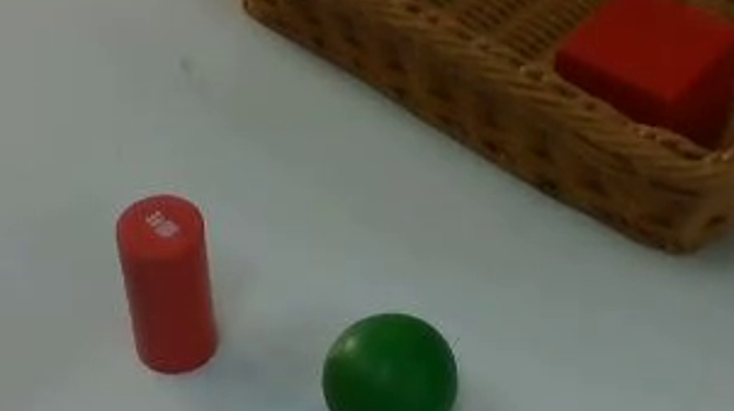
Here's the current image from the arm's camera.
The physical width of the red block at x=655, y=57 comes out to 6.1 cm.
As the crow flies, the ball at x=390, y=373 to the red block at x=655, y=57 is 15.6 cm.
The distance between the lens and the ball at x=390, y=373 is 47.0 cm.
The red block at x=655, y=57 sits 52.4 cm from the camera.
